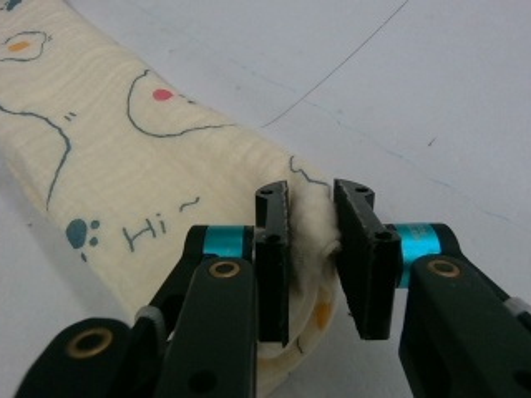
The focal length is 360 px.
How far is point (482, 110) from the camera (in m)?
0.14
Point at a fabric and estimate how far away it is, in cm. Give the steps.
Pixel: (135, 166)
Opposite edges: (71, 244), (173, 90)
Apparent size = sqrt((173 - 71)^2 + (244 - 90)^2) = 185 px
True size: about 6.4 cm
Distance from the camera = focal length * true size / apparent size = 360 * 6.4 / 185 = 12.5 cm
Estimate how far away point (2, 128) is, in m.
0.14
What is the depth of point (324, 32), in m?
0.18
